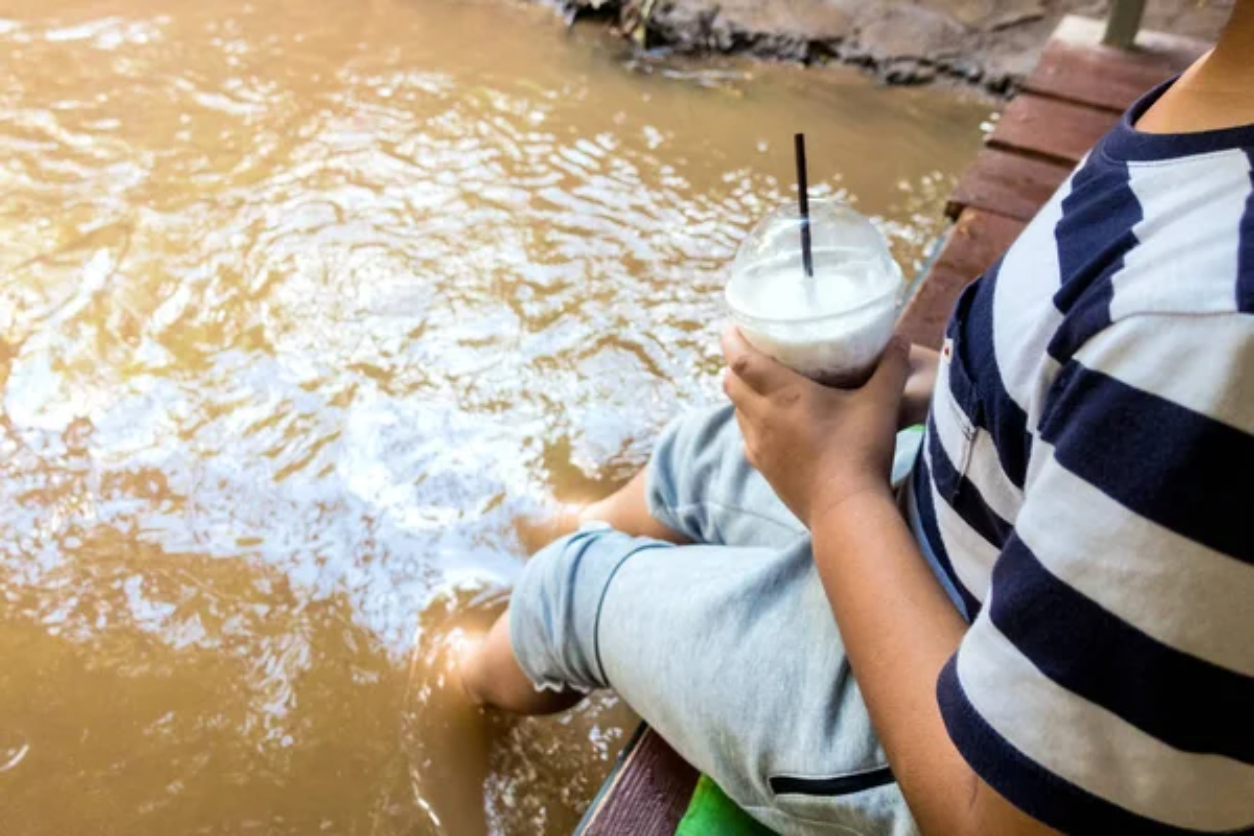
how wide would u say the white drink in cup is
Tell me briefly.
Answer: Just about 0.091m.
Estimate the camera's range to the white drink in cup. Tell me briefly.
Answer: 0.770m.
